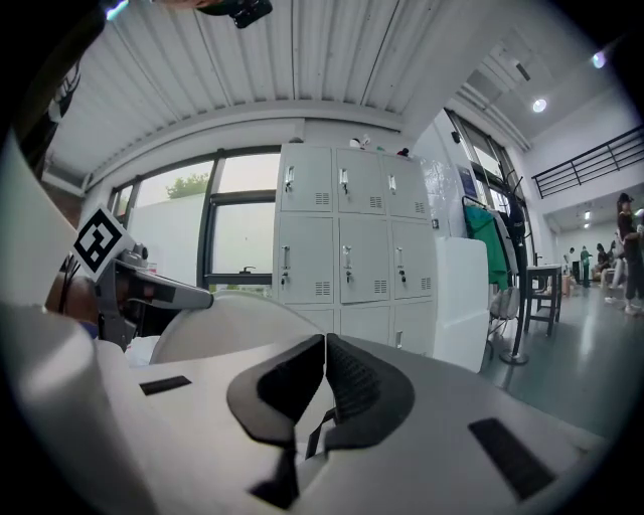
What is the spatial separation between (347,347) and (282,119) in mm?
2039

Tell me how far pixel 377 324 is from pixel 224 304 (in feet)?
2.430

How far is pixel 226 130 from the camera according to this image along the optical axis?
1203 millimetres

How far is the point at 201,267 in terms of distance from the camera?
4.239 ft

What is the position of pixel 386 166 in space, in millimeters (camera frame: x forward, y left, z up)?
(835, -381, 580)

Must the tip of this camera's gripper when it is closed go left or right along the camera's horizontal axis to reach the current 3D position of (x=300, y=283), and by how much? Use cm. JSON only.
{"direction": "left", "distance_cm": 11.6}

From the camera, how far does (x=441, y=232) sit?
0.838 meters

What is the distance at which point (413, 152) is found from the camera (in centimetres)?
144.3

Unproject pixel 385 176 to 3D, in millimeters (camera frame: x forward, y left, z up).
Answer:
(825, -362, 499)

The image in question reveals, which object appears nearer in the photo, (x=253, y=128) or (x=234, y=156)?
(x=253, y=128)

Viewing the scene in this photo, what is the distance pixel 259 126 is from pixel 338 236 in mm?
1611

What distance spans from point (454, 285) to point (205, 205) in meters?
2.282

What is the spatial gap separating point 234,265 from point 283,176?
3.511 ft

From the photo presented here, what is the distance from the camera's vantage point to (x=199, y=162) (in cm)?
146.0

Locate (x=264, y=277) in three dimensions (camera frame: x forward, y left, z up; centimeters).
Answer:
(138.9, 59.2, -17.6)

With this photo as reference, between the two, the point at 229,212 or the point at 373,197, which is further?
the point at 229,212

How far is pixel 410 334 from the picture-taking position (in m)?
0.746

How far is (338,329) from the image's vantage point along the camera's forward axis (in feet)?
2.334

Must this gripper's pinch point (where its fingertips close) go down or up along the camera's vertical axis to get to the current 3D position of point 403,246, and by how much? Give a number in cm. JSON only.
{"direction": "up", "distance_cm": 11.8}

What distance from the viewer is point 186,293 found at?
144 mm

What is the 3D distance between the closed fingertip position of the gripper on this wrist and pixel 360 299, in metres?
0.670

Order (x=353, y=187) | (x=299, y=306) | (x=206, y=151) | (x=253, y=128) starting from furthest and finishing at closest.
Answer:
(x=206, y=151) → (x=253, y=128) → (x=353, y=187) → (x=299, y=306)

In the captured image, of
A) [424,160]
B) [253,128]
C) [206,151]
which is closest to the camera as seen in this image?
[424,160]

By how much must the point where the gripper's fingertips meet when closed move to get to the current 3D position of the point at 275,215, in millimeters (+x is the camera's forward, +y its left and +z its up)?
(627, 251, 271)

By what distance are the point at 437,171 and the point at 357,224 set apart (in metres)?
0.888

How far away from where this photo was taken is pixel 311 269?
0.725m

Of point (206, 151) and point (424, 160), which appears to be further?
point (206, 151)
